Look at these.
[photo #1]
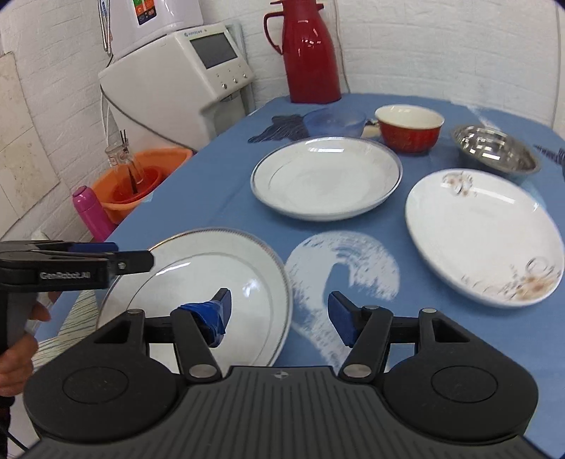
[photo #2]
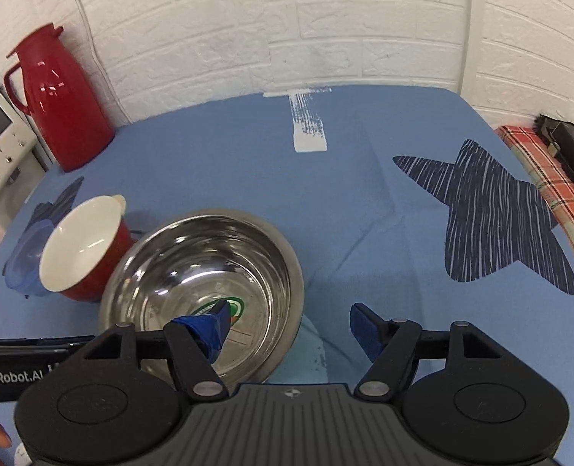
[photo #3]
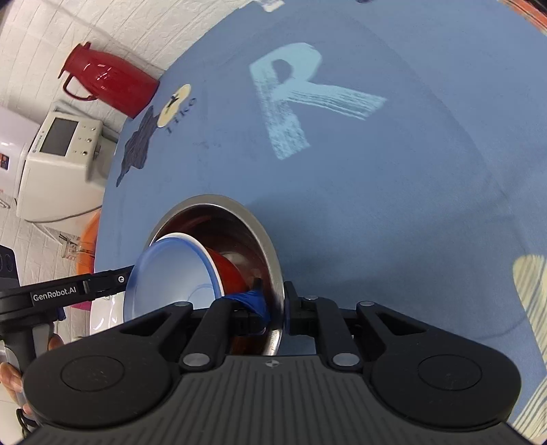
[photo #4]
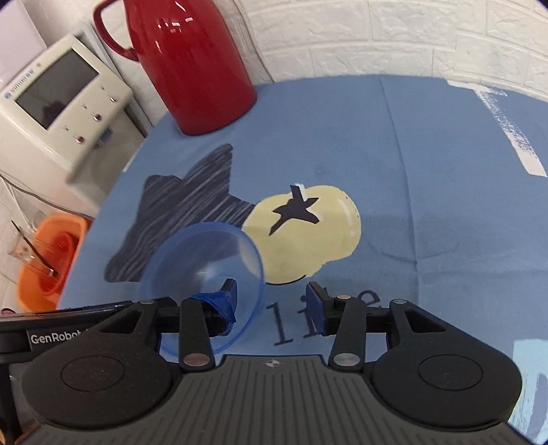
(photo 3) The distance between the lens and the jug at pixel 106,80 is 0.49 m.
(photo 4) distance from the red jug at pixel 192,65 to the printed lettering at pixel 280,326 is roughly 0.33 m
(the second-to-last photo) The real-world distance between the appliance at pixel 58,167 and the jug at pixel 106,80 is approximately 0.29 m.
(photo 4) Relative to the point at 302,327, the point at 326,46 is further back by 0.15 m.
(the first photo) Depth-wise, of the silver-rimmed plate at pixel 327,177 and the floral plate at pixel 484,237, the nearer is the floral plate.
